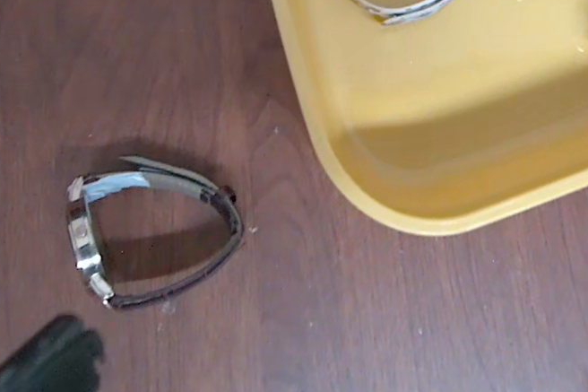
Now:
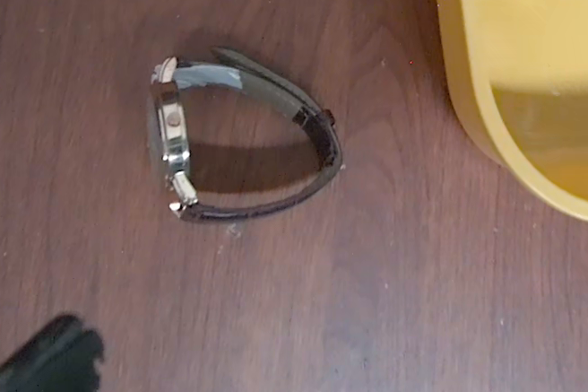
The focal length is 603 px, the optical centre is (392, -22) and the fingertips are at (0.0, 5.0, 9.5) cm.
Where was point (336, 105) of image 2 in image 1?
[239, 177]
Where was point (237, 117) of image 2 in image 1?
[155, 209]
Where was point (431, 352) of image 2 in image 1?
[361, 373]
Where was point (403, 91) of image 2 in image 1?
[298, 150]
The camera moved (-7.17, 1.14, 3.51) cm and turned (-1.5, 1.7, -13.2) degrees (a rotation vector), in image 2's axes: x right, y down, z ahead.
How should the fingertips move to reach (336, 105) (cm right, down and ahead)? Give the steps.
Match in image 1: (239, 177)
Lens distortion: small
Without the rotation = (239, 177) rotated by (1.5, -1.7, 13.2) degrees = (181, 119)
Shift in x = 181 - 336 = -155 px
Pixels from centre = 181 - 392 = -211 px
Depth = (focal length * move right - pixels from centre * move ahead) / shift = (603 * (-7.17) - (-211) * 3.51) / (-155) = (-4323.51 - (-740.61)) / (-155) = -3582.9 / (-155) = 23.1 cm
Right of the camera: about -2.2 cm
Down from the camera: about 4.5 cm
Offset = (right, down, depth) - fingertips = (-2.2, 4.5, 23.1) - (0.0, 5.0, 9.5) = (-2.2, -0.5, 13.6) cm
Would the fingertips close on that exact spot? no
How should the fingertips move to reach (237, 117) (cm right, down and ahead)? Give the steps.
Match in image 1: (155, 209)
Lens distortion: small
Without the rotation = (155, 209) rotated by (1.5, -1.7, 13.2) degrees = (91, 132)
Shift in x = 91 - 237 = -146 px
Pixels from centre = 91 - 392 = -301 px
Depth = (focal length * move right - pixels from centre * move ahead) / shift = (603 * (-7.17) - (-301) * 3.51) / (-146) = (-4323.51 - (-1056.51)) / (-146) = -3267 / (-146) = 22.4 cm
Right of the camera: about -5.8 cm
Down from the camera: about 4.8 cm
Offset = (right, down, depth) - fingertips = (-5.8, 4.8, 22.4) - (0.0, 5.0, 9.5) = (-5.8, -0.2, 12.9) cm
Would the fingertips close on that exact spot? no
